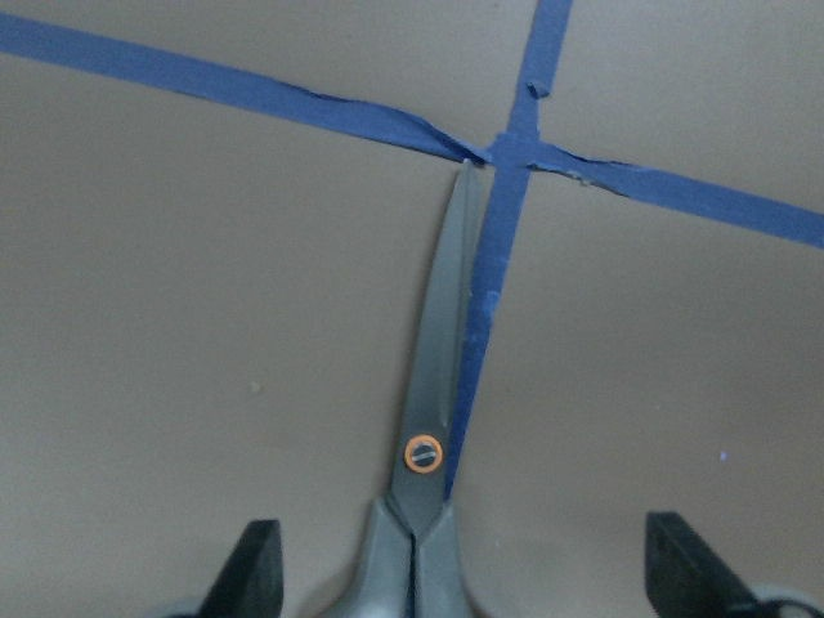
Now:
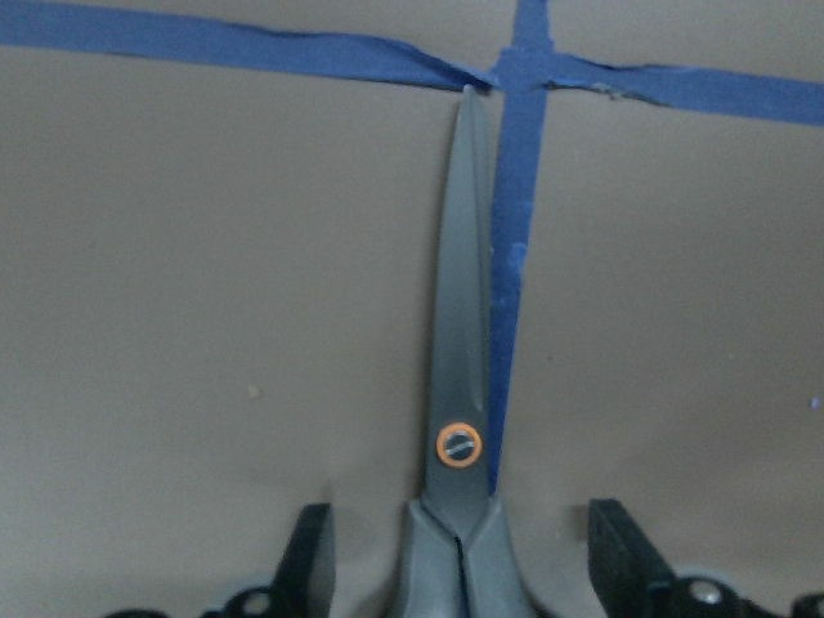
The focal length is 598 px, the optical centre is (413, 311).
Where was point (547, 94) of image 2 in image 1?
[530, 174]
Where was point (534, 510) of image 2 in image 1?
[480, 518]
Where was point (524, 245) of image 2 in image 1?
[497, 293]
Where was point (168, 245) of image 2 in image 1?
[200, 256]
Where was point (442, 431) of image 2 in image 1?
[411, 441]
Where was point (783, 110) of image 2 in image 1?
[718, 211]
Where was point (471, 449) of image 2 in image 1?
[433, 459]
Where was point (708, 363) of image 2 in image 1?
[638, 410]
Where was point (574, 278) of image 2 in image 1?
[536, 326]
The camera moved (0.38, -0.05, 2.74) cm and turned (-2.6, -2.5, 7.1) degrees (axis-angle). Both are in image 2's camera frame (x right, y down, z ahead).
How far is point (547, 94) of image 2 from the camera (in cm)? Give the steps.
Same point in image 1: (530, 174)
Lens distortion: small
With the camera's turn undone = (530, 174) rotated by (2.6, 2.5, -7.1) degrees = (539, 128)
Shift in y = 128 - 94 = 34 px
Pixels from centre = 128 - 311 = -183 px
Depth = (focal length * move down - pixels from centre * move ahead) / shift = (598 * (-0.05) - (-183) * 2.74) / 34 = (-29.9 - (-501.42)) / 34 = 471.52 / 34 = 13.9 cm
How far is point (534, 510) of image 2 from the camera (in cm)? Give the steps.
Same point in image 1: (480, 518)
Lens distortion: small
With the camera's turn undone = (480, 518) rotated by (2.6, 2.5, -7.1) degrees = (529, 478)
Shift in y = 478 - 510 = -32 px
Pixels from centre = 478 - 311 = 167 px
Depth = (focal length * move down - pixels from centre * move ahead) / shift = (598 * (-0.05) - 167 * 2.74) / (-32) = (-29.9 - 457.58) / (-32) = -487.48 / (-32) = 15.2 cm
